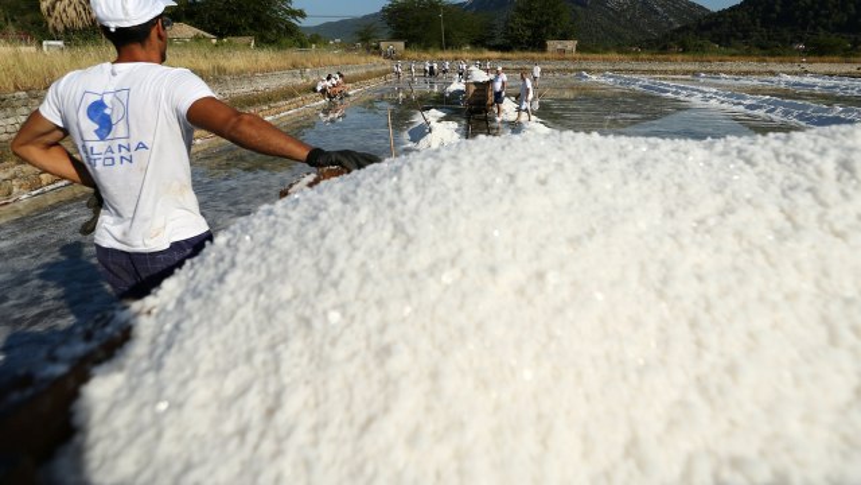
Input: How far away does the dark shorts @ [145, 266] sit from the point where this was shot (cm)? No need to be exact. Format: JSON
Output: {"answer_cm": 146}
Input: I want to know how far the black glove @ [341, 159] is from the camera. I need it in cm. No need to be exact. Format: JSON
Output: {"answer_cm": 136}
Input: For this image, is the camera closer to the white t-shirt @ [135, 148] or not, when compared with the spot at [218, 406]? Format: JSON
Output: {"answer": false}
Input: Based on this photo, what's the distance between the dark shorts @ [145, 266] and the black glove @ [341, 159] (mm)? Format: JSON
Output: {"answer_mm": 604}
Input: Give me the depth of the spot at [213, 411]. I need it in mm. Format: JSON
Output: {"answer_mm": 899}
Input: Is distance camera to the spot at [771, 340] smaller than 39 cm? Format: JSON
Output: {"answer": false}
